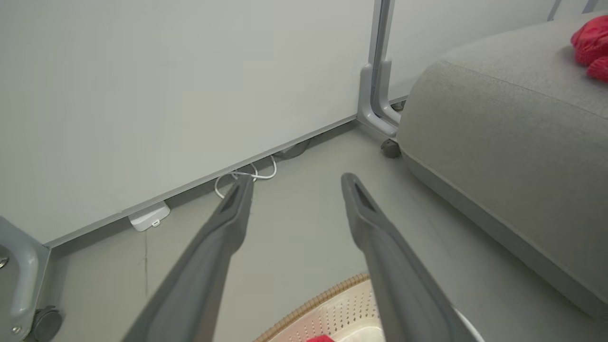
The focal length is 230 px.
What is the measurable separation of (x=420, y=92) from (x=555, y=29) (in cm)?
29.7

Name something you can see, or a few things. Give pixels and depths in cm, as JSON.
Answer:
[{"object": "cushion", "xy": [498, 128], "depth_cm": 36.7}]

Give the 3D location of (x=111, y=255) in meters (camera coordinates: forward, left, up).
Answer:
(0.556, 0.477, -0.228)

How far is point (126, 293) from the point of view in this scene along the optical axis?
0.49 metres

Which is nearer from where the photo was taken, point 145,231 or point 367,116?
point 145,231

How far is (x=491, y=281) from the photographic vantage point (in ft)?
1.47

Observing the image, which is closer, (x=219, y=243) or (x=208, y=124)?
(x=219, y=243)

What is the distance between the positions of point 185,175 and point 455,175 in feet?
2.05

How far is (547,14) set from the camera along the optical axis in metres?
1.06

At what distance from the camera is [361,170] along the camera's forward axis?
706 mm

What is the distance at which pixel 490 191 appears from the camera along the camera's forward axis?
1.343 feet

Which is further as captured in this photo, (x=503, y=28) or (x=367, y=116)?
(x=503, y=28)

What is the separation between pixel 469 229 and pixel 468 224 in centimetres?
1.3

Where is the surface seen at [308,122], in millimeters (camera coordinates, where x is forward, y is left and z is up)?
(707, -13, 126)

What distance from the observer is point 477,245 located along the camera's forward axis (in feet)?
1.65

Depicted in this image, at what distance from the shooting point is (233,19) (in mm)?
454

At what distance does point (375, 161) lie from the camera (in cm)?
73.0

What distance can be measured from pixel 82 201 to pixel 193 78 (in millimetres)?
371
